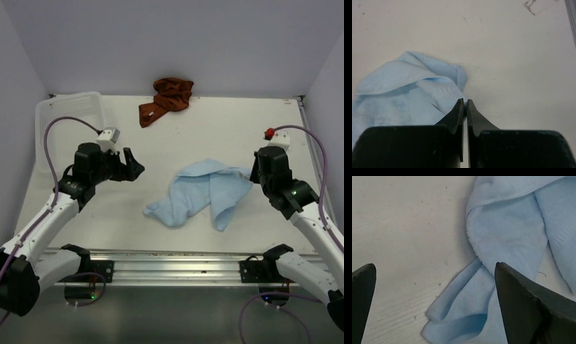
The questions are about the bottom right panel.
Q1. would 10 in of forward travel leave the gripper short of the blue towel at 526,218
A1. No.

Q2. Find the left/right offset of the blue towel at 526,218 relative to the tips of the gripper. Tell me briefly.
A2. Probably 5.4 in right.

